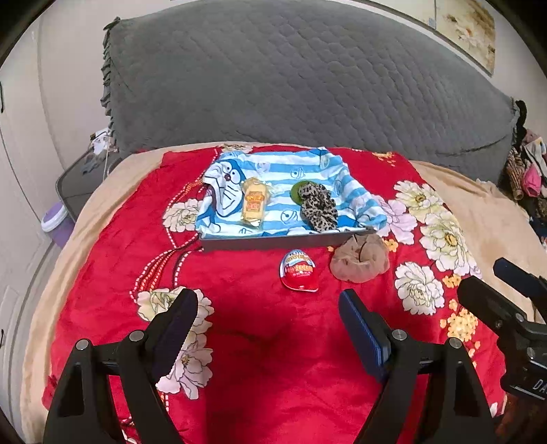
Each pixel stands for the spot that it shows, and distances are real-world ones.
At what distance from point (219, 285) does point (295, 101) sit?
613mm

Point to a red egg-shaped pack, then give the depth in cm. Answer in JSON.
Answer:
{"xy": [300, 271], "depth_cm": 29.3}

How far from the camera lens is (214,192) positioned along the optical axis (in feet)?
1.30

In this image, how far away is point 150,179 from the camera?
0.50 metres

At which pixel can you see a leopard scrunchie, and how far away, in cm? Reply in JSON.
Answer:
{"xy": [316, 203], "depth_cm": 39.4}

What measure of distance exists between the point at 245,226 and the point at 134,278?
22.2cm

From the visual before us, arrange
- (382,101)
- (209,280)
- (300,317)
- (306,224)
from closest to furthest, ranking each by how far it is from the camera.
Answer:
(300,317)
(209,280)
(306,224)
(382,101)

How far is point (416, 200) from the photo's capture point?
450 millimetres

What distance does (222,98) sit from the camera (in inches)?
23.99

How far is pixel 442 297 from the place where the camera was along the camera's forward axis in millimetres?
270

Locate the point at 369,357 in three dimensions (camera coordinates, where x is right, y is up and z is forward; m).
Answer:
(0.040, -0.055, 0.068)

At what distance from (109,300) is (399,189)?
668mm

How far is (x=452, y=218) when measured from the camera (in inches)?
15.09

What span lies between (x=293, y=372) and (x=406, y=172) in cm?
59.6

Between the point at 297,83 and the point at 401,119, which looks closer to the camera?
the point at 297,83

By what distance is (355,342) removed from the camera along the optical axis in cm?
8.5

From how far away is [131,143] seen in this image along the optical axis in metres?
0.66

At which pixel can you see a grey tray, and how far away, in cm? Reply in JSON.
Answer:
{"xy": [260, 241], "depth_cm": 34.9}

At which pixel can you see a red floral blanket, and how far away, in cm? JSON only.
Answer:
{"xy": [260, 360], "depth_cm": 22.7}

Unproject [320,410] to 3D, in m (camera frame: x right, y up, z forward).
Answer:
(0.057, -0.222, 0.174)

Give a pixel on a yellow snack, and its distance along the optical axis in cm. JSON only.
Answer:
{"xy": [254, 202], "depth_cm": 39.2}

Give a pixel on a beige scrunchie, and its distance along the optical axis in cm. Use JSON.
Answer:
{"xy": [360, 258], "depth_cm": 30.8}

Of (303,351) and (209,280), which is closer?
(303,351)
